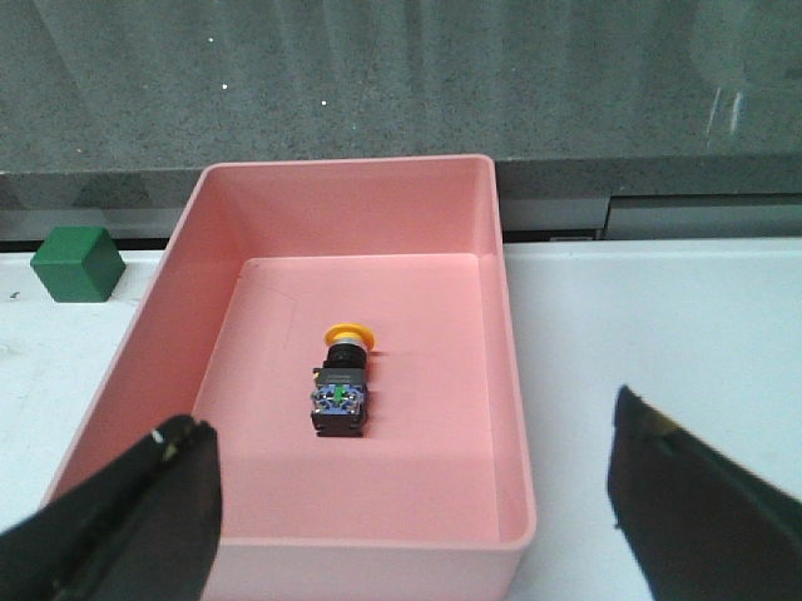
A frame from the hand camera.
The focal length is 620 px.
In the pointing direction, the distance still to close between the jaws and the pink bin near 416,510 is 0.216 m.
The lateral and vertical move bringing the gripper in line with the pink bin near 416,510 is 0.008 m to the right and 0.197 m down.
